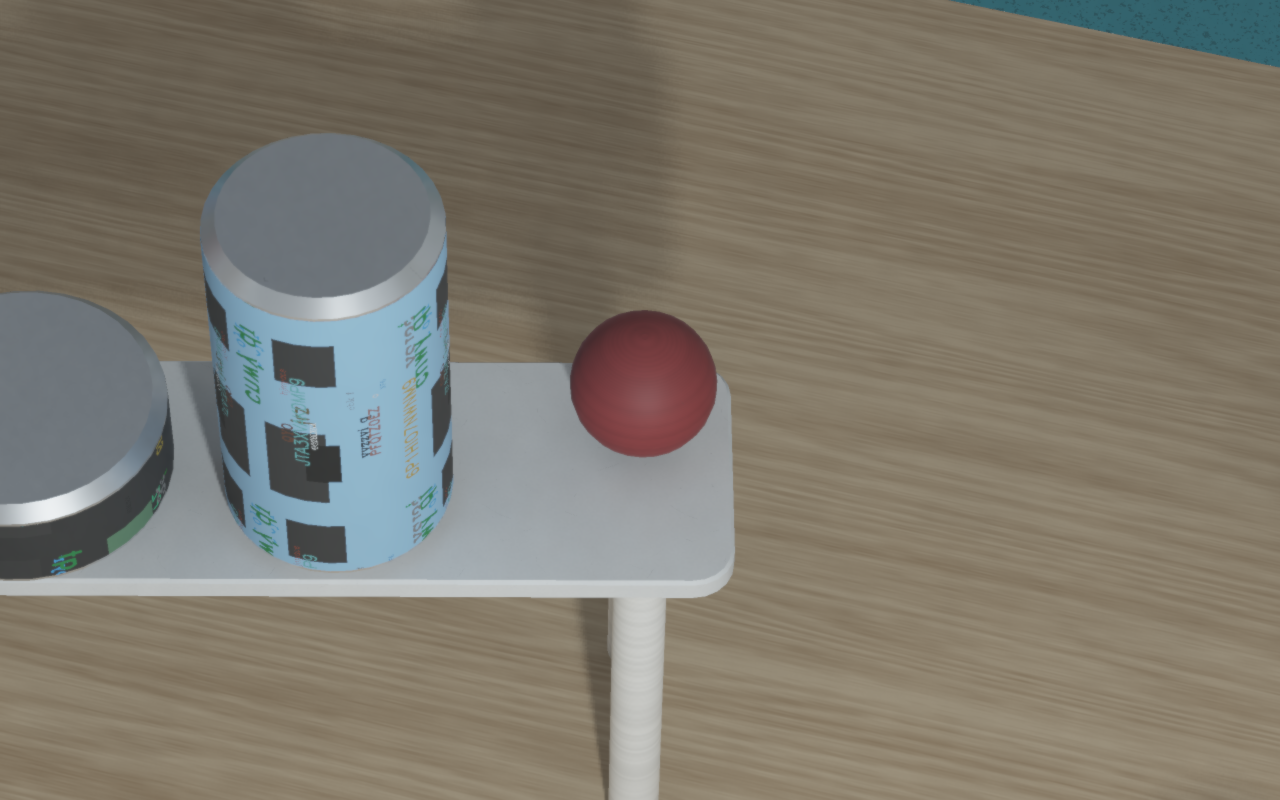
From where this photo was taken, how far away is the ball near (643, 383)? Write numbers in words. one hundred twenty-one centimetres
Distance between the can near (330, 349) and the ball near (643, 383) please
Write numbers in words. twelve centimetres
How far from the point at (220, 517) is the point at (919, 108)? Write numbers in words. thirty-nine centimetres
